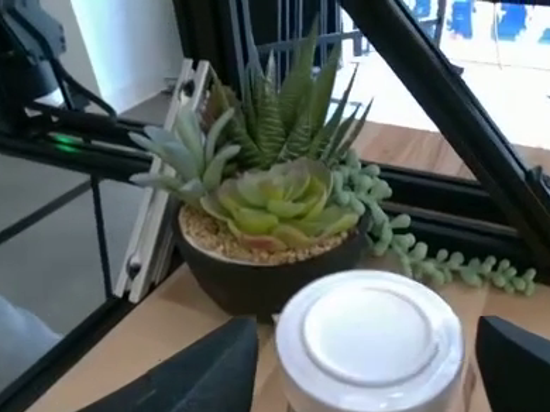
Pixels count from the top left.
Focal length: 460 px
### Is the target, the succulent pot at (270, 225), left or right of where the fingers are?
A. right B. left
B.

### Straight-line distance, gripper fingertips to the white-lidded jar at (364, 339) (mm)?
4 millimeters.

### Robot, how far forward along the approach axis is the succulent pot at (270, 225) from your fingertips?
A. 13 millimeters B. 96 millimeters C. 49 millimeters D. 25 millimeters
B.

